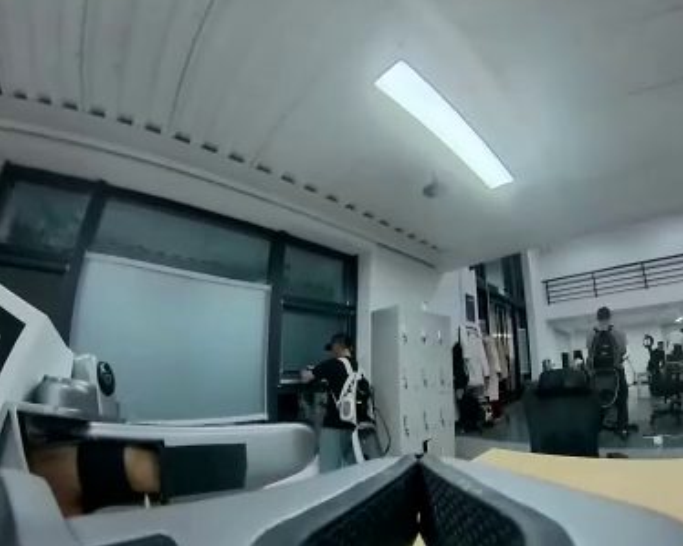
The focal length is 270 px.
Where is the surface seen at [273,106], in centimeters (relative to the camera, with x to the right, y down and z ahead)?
(-48.9, -109.4, 180.3)

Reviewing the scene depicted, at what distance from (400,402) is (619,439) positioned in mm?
2426

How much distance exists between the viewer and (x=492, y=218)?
2.720m

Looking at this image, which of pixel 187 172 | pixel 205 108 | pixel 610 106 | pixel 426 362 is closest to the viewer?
pixel 610 106

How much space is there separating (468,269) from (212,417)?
400.6 cm

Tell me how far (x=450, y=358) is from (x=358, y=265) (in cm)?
148.2

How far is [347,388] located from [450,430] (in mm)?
1441

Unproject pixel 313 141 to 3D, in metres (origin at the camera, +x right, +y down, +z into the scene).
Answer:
(-0.239, -0.981, 2.087)

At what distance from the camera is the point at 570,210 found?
2.244 meters

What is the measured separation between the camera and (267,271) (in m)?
2.743

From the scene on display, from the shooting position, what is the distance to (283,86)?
1648 millimetres

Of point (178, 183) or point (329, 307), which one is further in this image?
point (329, 307)

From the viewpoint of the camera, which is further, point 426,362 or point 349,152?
point 426,362

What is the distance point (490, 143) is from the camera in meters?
1.788

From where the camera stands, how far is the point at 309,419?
2.480 metres

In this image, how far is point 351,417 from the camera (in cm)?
190.8

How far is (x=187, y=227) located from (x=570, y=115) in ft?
10.029

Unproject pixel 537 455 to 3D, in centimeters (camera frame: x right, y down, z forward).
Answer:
(87.1, 84.2, 88.1)

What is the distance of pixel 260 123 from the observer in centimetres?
194.0

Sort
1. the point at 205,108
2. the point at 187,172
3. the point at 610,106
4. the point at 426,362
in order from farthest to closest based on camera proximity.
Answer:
the point at 426,362 > the point at 187,172 > the point at 205,108 > the point at 610,106

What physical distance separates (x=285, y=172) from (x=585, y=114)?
91.43 inches

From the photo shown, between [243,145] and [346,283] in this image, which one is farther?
[346,283]

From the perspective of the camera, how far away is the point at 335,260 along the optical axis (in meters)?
3.261
